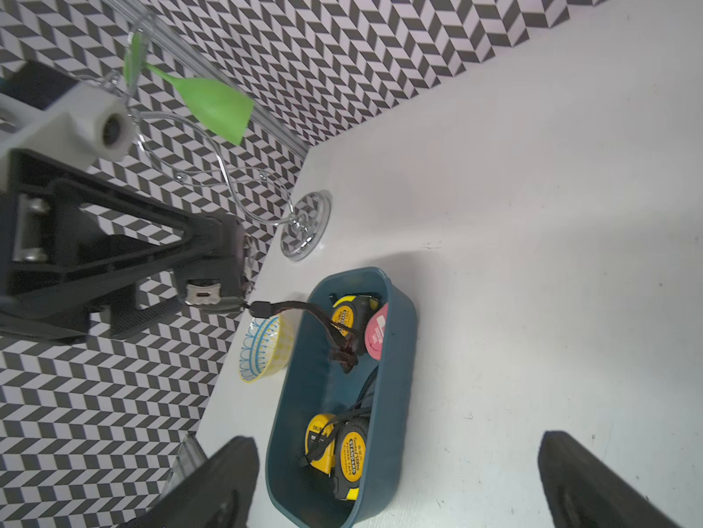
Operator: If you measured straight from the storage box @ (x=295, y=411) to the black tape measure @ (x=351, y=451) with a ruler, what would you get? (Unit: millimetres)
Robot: approximately 103 mm
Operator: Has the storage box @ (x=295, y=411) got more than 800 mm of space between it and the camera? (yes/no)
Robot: no
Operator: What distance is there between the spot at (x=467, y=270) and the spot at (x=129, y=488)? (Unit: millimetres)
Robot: approximately 777 mm
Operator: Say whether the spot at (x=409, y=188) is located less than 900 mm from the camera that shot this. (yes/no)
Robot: yes
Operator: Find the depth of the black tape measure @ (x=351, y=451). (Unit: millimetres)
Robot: approximately 285 mm
